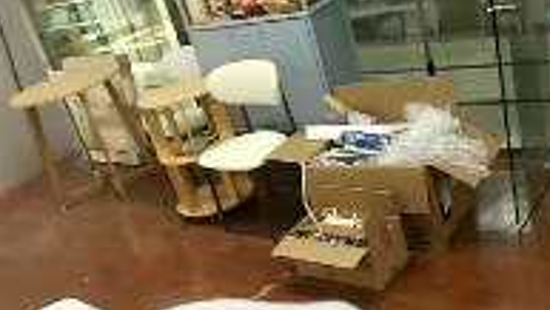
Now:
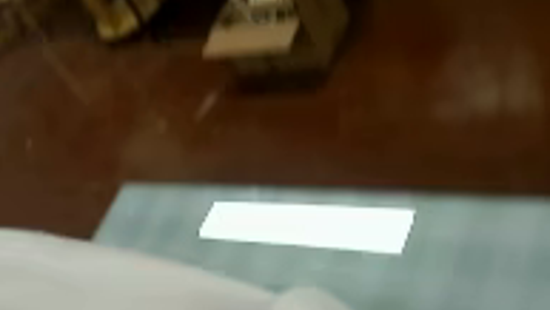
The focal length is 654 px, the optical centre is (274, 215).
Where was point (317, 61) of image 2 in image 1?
[373, 288]
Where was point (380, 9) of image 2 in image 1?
[439, 259]
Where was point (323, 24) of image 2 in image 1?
[386, 258]
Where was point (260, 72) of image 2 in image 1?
[318, 284]
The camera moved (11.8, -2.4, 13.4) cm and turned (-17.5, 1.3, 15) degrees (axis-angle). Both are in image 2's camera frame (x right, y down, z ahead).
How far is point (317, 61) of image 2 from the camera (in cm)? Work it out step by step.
Same point in image 1: (373, 288)
Lens distortion: small
Without the rotation = (373, 288) rotated by (17.5, -1.3, -15) degrees = (349, 62)
Disparity in x = 349 - 317 = 32 px
Pixels from centre = 349 - 274 = 75 px
Depth = (focal length * move right - pixels from centre * move ahead) / disparity = (654 * 11.8 - 75 * 13.4) / 32 = (7717.2 - 1005) / 32 = 6712.2 / 32 = 209.8 cm
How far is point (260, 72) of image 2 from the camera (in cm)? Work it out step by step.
Same point in image 1: (318, 284)
Lens distortion: small
Without the rotation = (318, 284) rotated by (17.5, -1.3, -15) degrees = (294, 72)
Disparity in x = 294 - 260 = 34 px
Pixels from centre = 294 - 274 = 20 px
Depth = (focal length * move right - pixels from centre * move ahead) / disparity = (654 * 11.8 - 20 * 13.4) / 34 = (7717.2 - 268) / 34 = 7449.2 / 34 = 219.1 cm
